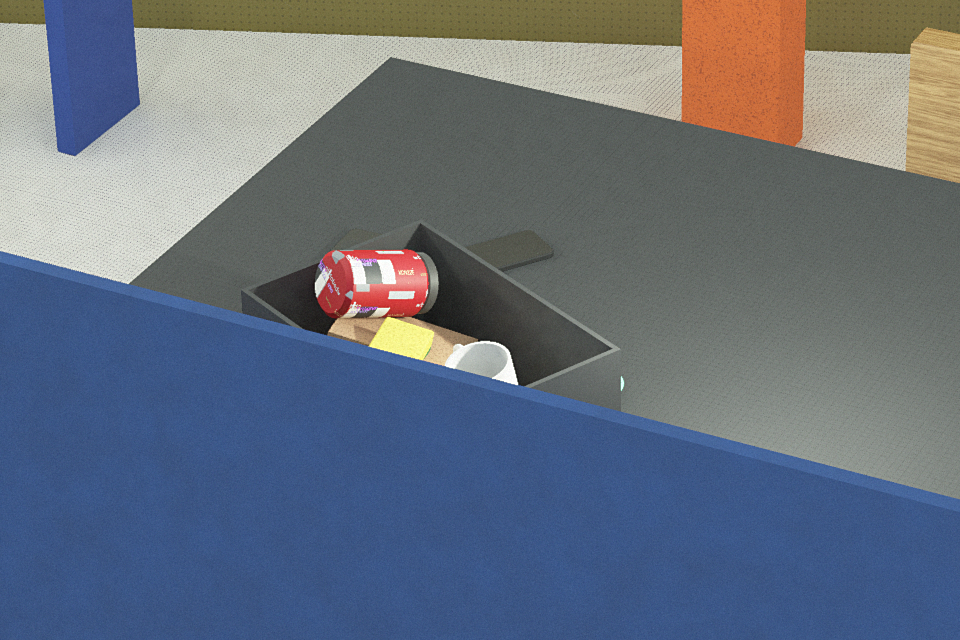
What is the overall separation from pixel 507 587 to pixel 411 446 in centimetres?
17.9

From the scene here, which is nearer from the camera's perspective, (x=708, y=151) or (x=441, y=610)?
(x=441, y=610)

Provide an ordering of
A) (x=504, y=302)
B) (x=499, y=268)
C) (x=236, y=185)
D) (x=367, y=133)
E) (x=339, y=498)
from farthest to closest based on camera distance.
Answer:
(x=236, y=185) → (x=367, y=133) → (x=499, y=268) → (x=504, y=302) → (x=339, y=498)

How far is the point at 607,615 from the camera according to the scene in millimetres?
3737

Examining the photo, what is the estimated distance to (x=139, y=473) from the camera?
3.958 meters

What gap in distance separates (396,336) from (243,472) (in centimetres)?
39.2

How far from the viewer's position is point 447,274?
4377mm

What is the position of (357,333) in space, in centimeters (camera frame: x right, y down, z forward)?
(-14.1, 1.6, 424.1)

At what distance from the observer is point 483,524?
147.93 inches

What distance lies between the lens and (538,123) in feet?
16.258

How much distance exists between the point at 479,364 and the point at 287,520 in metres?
0.382

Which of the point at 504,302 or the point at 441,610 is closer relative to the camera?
the point at 441,610

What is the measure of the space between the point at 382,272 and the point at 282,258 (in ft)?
1.408

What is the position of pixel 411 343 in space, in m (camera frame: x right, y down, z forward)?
(-0.078, 0.027, 4.208)

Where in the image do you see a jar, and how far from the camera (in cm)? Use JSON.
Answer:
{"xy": [376, 283], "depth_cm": 424.9}

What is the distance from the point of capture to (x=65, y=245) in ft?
20.590

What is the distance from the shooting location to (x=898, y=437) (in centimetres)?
427.7

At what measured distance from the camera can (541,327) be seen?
424.5cm
